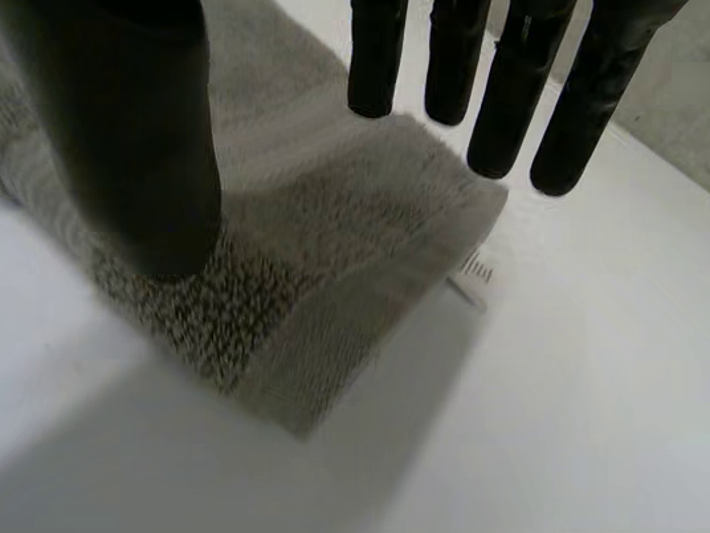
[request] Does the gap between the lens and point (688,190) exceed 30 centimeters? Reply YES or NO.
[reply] YES
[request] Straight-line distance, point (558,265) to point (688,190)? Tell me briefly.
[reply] The distance of point (558,265) from point (688,190) is about 35.3 centimeters.
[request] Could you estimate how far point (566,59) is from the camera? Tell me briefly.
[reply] The z-distance from the camera to point (566,59) is 56.8 centimeters.
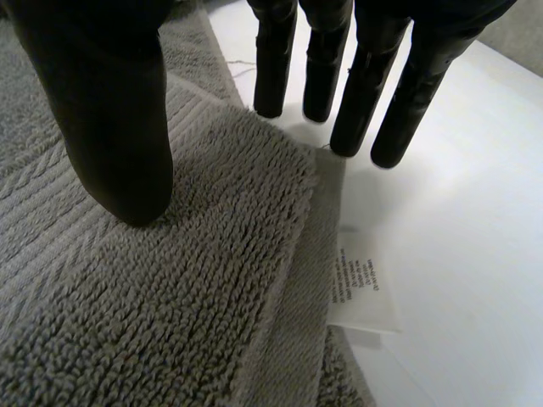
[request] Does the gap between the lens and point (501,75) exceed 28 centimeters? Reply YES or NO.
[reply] YES
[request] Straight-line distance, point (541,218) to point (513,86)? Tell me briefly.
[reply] The distance of point (541,218) from point (513,86) is about 27.1 centimeters.
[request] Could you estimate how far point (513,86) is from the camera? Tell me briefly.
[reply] The z-distance from the camera to point (513,86) is 39.5 centimeters.
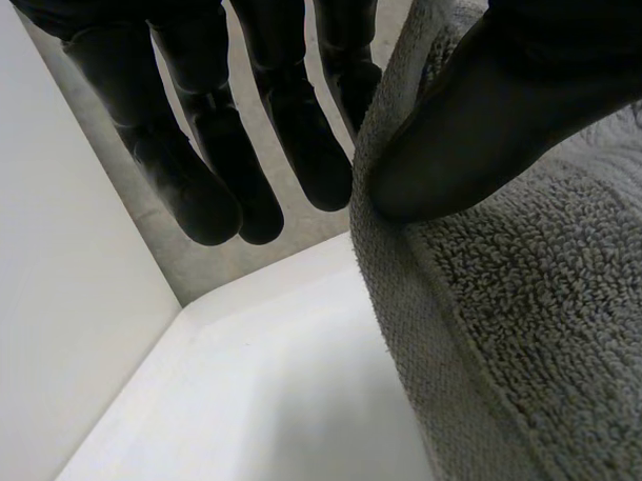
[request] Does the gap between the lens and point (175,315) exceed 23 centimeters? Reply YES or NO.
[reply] YES
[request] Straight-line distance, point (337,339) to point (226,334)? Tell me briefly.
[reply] The distance of point (337,339) from point (226,334) is about 15.5 centimeters.
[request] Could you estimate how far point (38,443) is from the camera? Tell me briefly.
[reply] The z-distance from the camera to point (38,443) is 29.4 centimeters.
